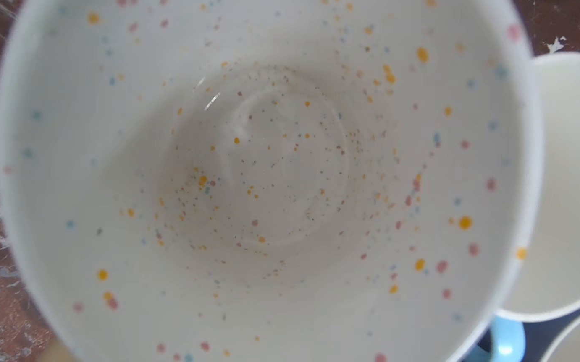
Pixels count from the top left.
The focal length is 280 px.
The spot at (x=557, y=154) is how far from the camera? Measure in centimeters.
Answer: ~12.6 centimeters
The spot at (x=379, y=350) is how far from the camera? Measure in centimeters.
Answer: ~5.9 centimeters
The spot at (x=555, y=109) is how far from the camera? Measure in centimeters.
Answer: ~11.5 centimeters
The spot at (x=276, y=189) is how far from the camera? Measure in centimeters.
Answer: ~13.4 centimeters
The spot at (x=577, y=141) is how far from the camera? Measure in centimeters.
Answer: ~11.8 centimeters
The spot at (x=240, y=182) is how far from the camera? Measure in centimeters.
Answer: ~13.1 centimeters
